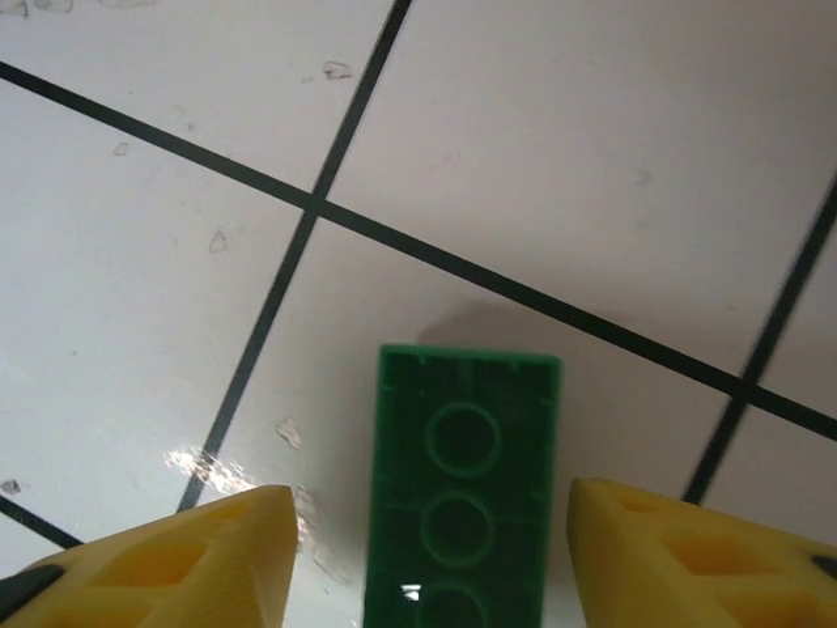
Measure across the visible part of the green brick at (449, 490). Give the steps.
Real span: about 3.2 cm
Opposite edges: (371, 485), (551, 497)
Span in pixels = sqrt((551 - 371)^2 + (497 - 485)^2) = 180 px
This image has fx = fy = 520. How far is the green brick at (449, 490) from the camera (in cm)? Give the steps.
Depth = focal length * real span / span in pixels = 520 * 3.2 / 180 = 9.2 cm
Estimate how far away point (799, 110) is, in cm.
10.3
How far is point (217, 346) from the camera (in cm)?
12.1
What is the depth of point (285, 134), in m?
0.119
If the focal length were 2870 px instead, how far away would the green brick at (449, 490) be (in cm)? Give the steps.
Depth = focal length * real span / span in pixels = 2870 * 3.2 / 180 = 51.0 cm
